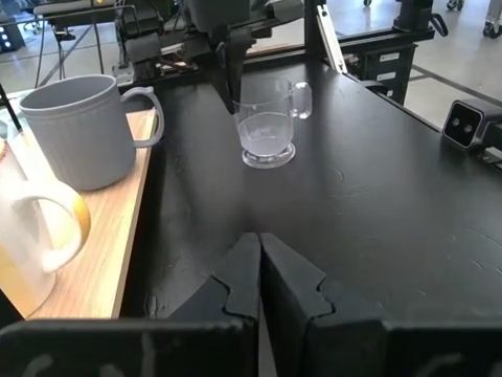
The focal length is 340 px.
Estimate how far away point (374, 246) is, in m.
0.287
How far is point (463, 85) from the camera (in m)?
2.426
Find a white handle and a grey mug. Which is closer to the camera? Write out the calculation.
White handle: pixel (54, 192), depth ≈ 19.5 cm
Grey mug: pixel (73, 111), depth ≈ 28.3 cm
Comparison: 19.5 < 28.3
Answer: white handle
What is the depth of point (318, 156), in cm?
41.0
